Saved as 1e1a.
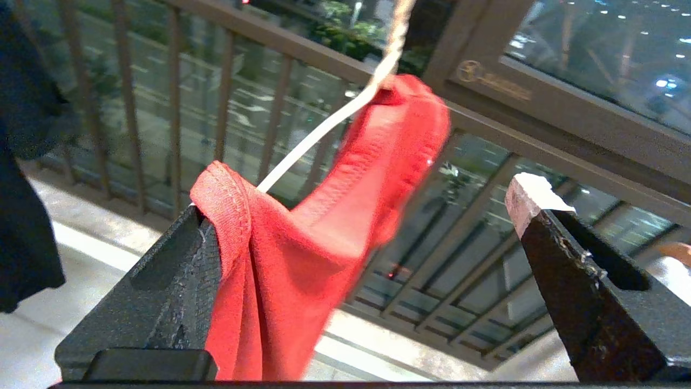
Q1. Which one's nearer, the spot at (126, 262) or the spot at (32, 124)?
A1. The spot at (32, 124) is closer to the camera.

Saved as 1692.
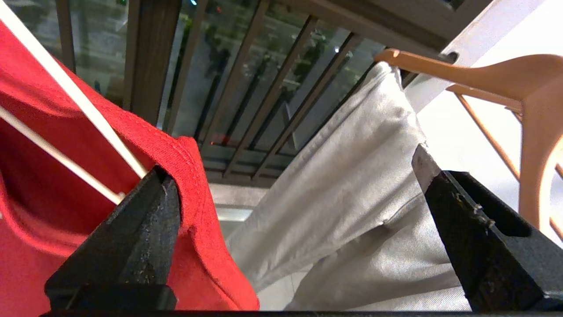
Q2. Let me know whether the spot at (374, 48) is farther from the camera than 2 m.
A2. no

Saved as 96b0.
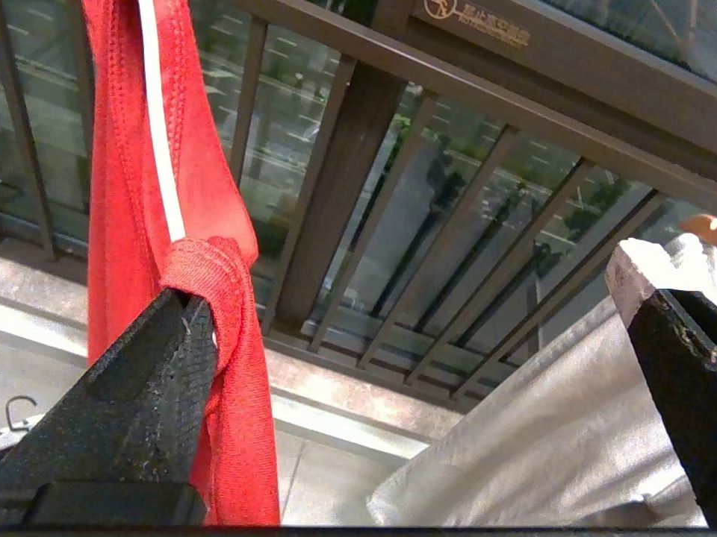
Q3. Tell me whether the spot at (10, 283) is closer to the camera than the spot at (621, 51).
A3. no

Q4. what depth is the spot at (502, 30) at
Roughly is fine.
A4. 0.60 m.

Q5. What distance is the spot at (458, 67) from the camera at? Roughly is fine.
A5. I'd say 0.64 m.

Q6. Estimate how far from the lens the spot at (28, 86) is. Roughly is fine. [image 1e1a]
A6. About 0.51 m.

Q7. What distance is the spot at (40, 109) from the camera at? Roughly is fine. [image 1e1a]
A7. The camera is 0.54 m from the spot at (40, 109).

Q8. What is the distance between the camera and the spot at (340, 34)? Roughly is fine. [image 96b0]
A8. 0.62 m, roughly.

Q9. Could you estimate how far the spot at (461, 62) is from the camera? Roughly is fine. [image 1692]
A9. That's 0.78 m.

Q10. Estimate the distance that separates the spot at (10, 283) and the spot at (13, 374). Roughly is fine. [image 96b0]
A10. They're about 0.25 m apart.

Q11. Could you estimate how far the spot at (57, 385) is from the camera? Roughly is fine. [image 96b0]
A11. Roughly 1.20 m from the viewpoint.

